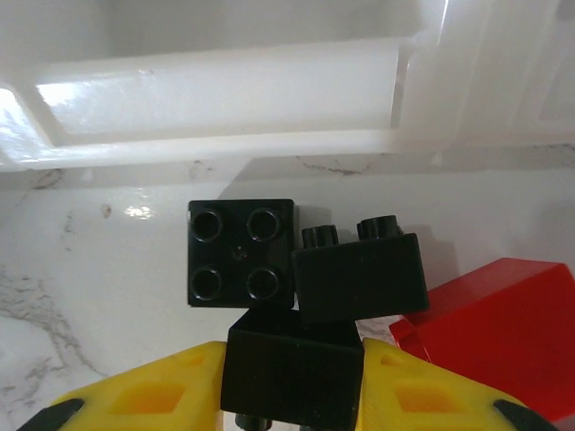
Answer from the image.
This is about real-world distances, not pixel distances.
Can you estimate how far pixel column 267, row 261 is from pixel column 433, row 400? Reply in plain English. Looks like 53 mm.
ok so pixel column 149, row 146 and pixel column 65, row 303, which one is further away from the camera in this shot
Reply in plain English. Pixel column 65, row 303 sits farther back.
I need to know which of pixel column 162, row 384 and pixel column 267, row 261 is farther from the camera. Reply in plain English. Pixel column 267, row 261 sits farther back.
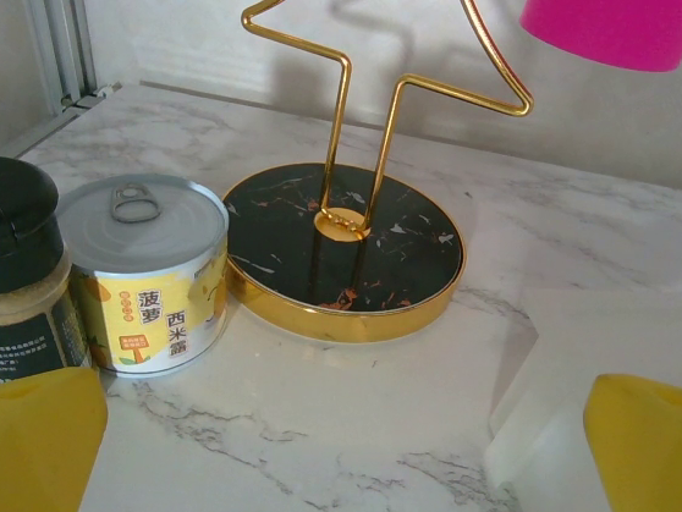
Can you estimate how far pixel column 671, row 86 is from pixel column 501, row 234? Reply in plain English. Looks like 229 mm.
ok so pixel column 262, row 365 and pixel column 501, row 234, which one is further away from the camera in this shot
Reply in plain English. Pixel column 501, row 234 sits farther back.
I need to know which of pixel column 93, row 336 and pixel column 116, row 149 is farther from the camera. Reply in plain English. Pixel column 116, row 149 sits farther back.
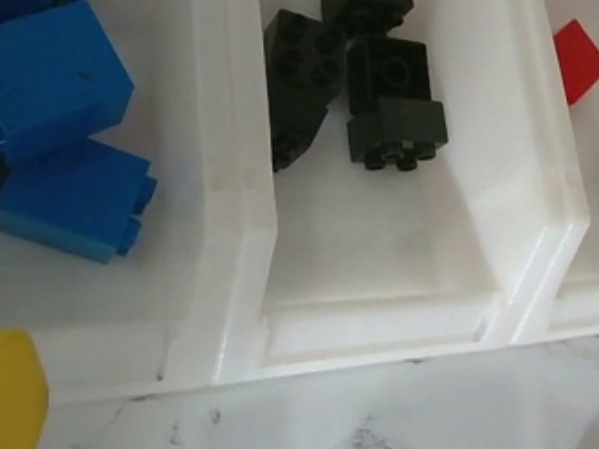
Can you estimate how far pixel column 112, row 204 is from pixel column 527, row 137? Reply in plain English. Looks like 149 mm.
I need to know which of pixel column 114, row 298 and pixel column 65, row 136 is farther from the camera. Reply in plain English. Pixel column 114, row 298 sits farther back.
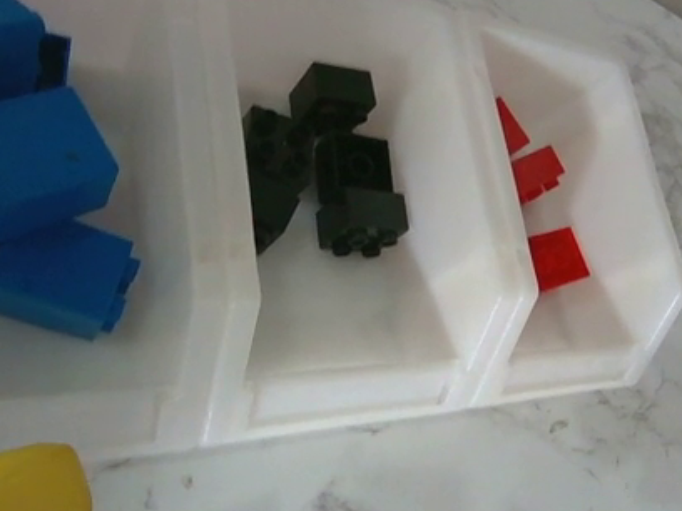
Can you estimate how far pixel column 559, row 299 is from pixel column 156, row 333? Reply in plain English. Looks like 244 mm.
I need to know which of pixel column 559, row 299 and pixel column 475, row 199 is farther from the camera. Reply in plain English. Pixel column 559, row 299 sits farther back.
